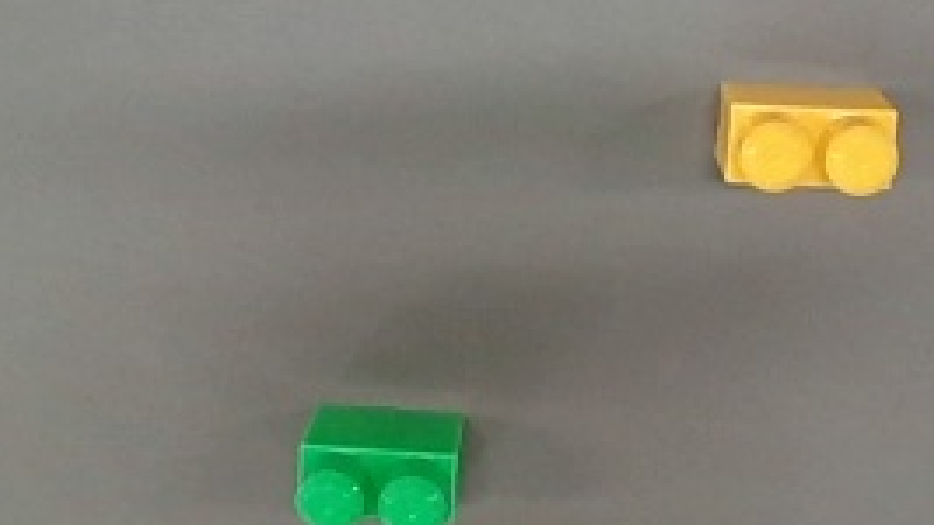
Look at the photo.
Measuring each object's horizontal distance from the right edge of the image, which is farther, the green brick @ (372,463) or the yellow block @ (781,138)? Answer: the green brick
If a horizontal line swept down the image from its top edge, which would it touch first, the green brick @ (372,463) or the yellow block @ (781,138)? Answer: the yellow block
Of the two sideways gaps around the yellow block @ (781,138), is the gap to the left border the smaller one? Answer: no
